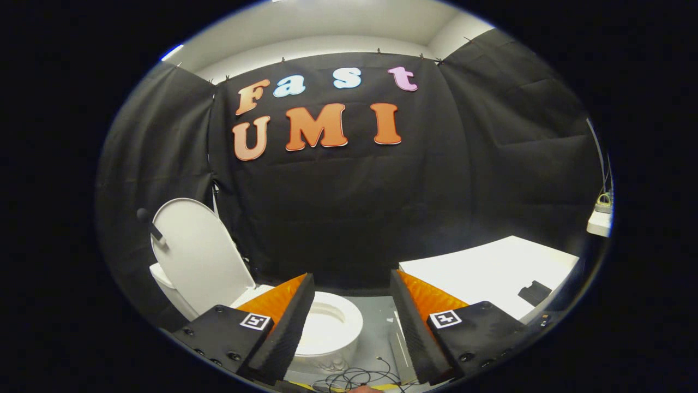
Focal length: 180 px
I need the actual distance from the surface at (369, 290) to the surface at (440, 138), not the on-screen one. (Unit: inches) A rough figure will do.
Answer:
51
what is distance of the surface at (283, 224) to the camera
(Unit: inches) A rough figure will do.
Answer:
44
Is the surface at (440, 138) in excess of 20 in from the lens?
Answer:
yep
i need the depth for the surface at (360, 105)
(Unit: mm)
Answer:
969
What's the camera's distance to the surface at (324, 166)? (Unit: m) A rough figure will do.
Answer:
1.04
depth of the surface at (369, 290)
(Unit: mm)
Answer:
1188
